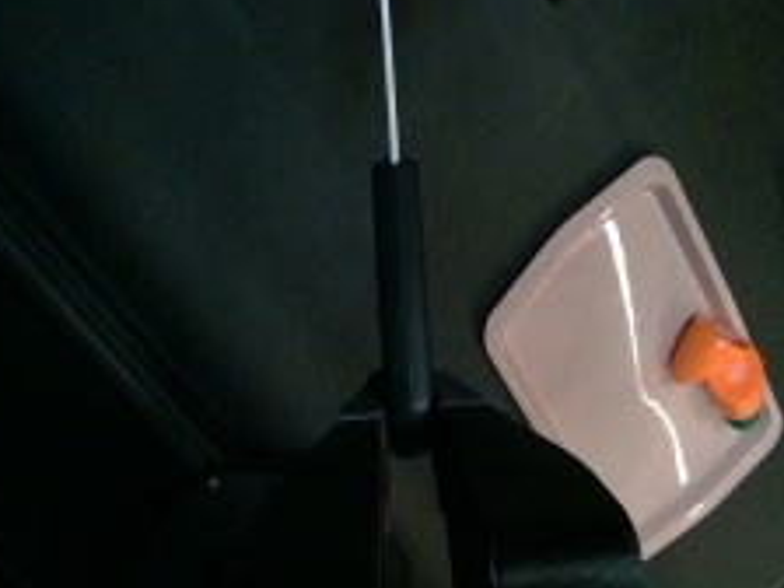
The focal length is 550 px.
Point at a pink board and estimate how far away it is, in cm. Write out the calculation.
Location: (635, 351)
Opposite edges: (554, 240), (746, 471)
Apparent size = √((746 − 554)² + (471 − 240)²) = 300 px
True size ≈ 20.2 cm
Depth = focal length × true size / apparent size = 550 × 20.2 / 300 = 37.0 cm
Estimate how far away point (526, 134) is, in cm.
33.2
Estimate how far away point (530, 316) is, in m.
0.360
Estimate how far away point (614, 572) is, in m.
0.073
